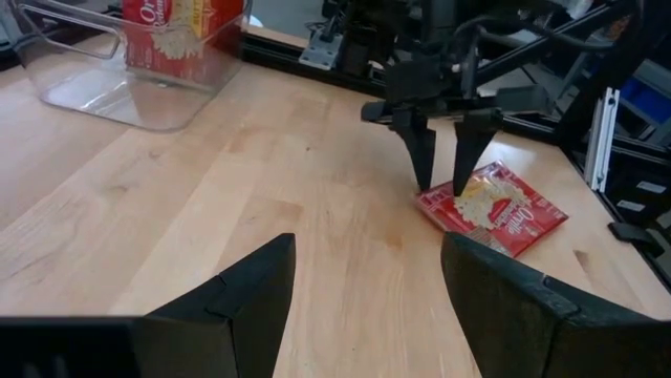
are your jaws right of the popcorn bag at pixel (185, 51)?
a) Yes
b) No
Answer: a) Yes
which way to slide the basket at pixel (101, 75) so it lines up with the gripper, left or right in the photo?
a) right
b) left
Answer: a) right
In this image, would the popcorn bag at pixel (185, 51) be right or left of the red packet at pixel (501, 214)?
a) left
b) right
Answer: a) left
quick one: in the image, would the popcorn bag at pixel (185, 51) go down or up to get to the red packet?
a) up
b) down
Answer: b) down
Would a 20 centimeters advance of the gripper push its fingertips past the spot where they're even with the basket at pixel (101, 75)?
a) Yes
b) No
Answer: b) No
